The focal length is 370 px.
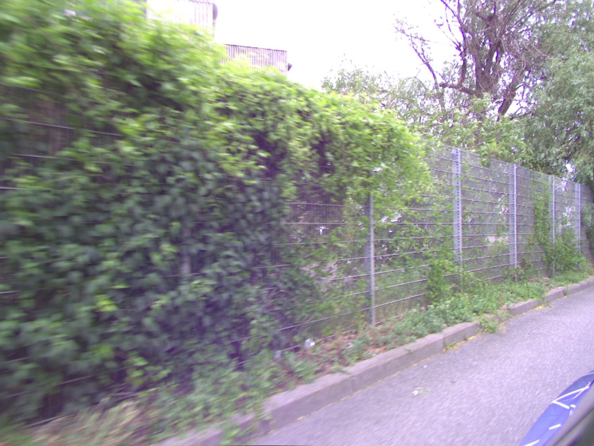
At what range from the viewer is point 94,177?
2571 mm

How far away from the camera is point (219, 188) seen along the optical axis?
3.13 m

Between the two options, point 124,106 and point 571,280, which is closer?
point 124,106

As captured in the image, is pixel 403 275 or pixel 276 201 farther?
pixel 403 275

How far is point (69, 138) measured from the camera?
2393 mm

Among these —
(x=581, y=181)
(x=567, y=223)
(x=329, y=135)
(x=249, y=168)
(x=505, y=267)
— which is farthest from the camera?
(x=581, y=181)

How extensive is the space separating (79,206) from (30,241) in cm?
37

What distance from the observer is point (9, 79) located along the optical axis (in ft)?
6.86

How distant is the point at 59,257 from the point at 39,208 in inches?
13.2

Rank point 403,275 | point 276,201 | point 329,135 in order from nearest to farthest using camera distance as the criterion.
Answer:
1. point 276,201
2. point 329,135
3. point 403,275

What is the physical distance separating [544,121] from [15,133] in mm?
15203

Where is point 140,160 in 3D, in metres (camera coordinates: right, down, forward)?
(-1.12, -0.43, 2.55)

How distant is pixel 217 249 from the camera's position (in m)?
2.93

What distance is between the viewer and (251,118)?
10.1ft

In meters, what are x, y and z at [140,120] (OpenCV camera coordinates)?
(-1.20, -0.76, 2.75)

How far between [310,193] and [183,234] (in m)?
1.54

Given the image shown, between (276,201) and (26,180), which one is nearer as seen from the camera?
(26,180)

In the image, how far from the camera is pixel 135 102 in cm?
259

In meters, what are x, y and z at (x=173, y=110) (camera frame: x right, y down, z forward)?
(-0.93, -0.81, 2.68)

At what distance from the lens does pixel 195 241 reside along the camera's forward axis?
297 centimetres

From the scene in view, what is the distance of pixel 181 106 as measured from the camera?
2.72m

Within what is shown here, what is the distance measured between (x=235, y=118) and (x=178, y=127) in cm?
56

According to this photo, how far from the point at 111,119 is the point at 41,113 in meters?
0.48
